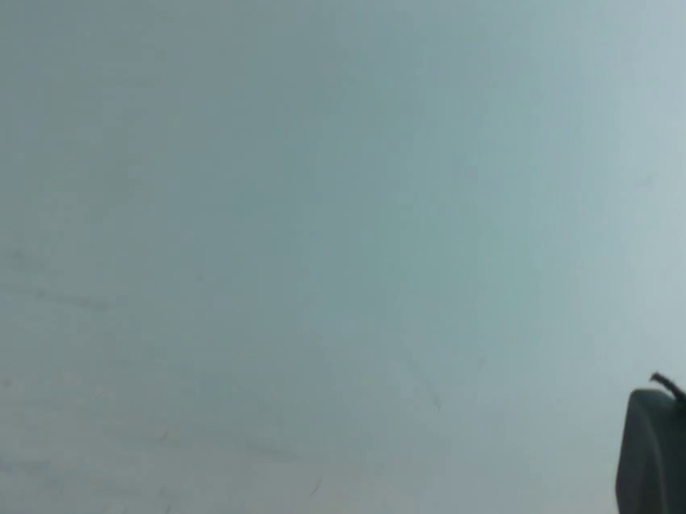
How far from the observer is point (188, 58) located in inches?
21.23

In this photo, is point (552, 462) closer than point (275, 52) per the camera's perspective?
No

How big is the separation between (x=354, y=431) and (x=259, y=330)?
0.375 feet

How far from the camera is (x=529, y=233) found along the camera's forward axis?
0.571 m

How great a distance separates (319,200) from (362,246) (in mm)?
48

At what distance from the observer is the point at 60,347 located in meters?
0.578

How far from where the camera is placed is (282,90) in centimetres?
54.5

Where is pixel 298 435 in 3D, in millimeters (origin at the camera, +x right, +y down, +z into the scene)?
(-35, 144, 596)

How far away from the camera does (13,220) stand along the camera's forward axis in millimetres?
560

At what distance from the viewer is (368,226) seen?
0.568 m

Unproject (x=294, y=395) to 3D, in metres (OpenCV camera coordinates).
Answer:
(-0.039, 0.111, 0.590)

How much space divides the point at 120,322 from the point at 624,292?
1.307 feet

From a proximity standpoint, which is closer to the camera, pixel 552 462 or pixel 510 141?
pixel 510 141

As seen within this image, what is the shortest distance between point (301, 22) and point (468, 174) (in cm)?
16.8

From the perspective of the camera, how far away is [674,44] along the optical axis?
0.543 meters

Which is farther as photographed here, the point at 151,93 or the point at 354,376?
the point at 354,376

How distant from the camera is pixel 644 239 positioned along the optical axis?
0.574 meters

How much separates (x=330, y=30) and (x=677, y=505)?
49.5cm

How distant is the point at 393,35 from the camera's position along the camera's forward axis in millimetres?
539

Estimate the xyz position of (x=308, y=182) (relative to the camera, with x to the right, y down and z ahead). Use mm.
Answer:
(-26, -57, 559)

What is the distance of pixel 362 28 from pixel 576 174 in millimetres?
200
